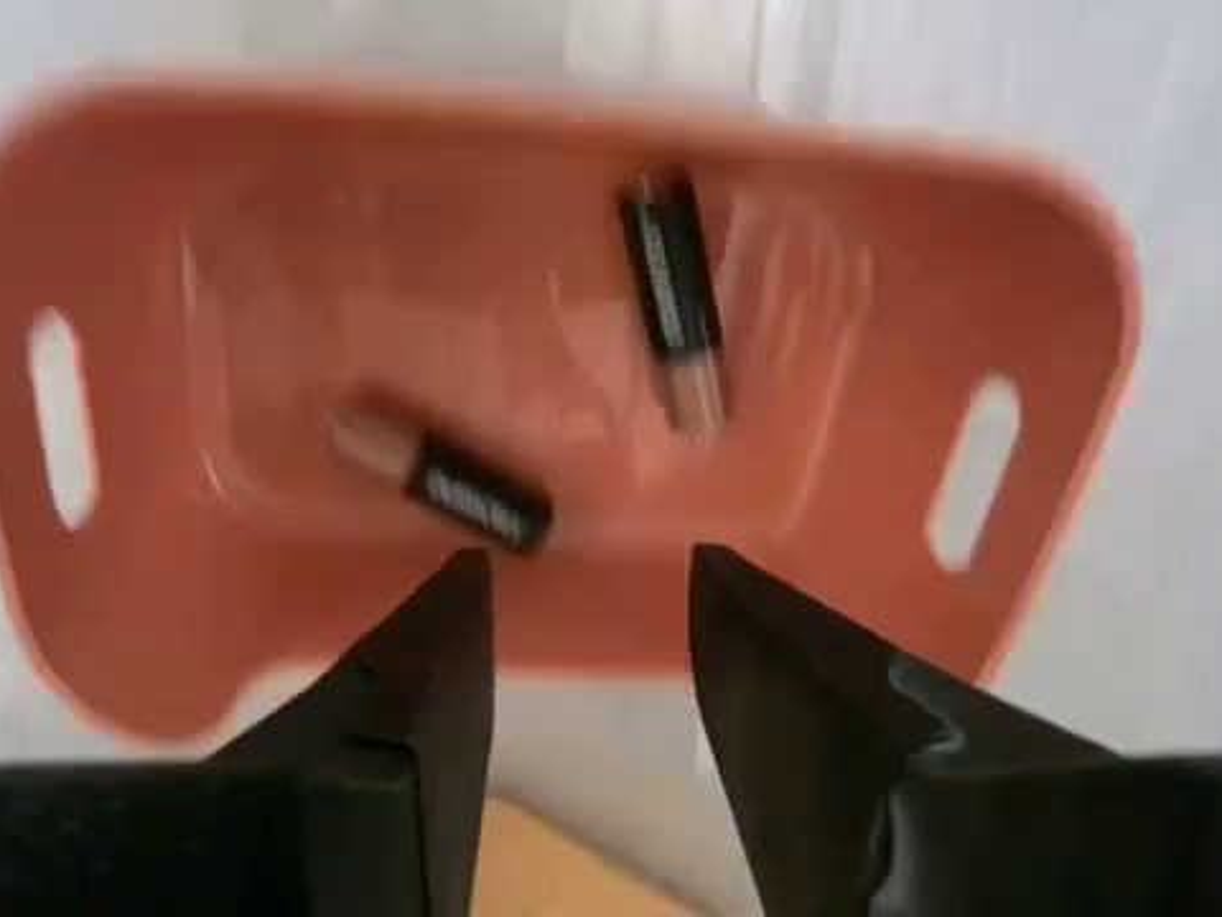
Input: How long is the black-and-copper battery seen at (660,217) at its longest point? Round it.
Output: It's 2 in long.
